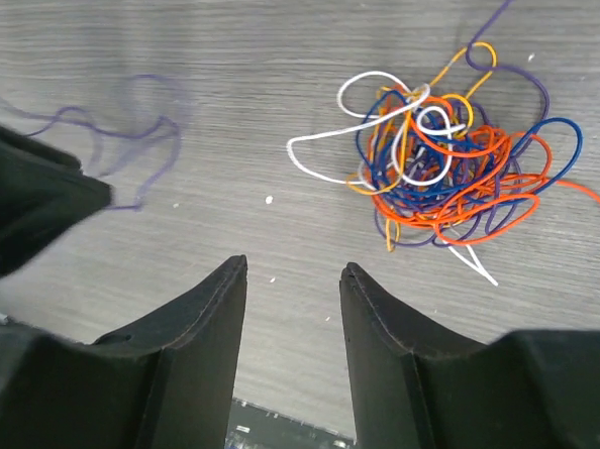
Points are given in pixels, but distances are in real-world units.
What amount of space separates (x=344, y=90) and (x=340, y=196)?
66mm

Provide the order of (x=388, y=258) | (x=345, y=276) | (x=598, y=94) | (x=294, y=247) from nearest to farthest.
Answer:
(x=345, y=276), (x=598, y=94), (x=388, y=258), (x=294, y=247)

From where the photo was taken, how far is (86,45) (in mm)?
287

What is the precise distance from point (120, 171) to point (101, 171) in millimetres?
21

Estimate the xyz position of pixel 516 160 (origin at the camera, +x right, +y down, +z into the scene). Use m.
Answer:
(0.116, -0.034, 0.209)

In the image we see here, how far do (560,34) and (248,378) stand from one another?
318mm

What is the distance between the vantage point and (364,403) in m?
0.094

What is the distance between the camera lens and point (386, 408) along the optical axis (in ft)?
0.237

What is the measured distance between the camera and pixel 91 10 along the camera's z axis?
0.277 meters

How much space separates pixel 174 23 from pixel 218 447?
25.4cm

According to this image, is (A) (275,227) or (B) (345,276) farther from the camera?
(A) (275,227)

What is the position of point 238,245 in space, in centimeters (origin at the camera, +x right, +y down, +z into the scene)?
(-4.6, 1.6, 29.7)

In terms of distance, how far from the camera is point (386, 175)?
0.201m

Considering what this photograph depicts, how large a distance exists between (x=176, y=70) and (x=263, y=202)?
0.108 meters

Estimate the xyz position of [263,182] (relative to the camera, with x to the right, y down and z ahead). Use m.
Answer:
(-0.025, -0.029, 0.273)

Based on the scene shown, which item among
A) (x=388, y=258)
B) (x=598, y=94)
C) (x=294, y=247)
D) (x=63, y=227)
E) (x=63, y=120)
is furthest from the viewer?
(x=63, y=120)

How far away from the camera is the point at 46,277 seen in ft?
1.283

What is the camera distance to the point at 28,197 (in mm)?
192

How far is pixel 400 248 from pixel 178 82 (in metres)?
0.188

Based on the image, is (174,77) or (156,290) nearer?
(174,77)

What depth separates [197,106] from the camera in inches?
10.70

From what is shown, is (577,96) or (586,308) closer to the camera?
(577,96)

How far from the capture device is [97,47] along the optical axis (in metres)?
0.285
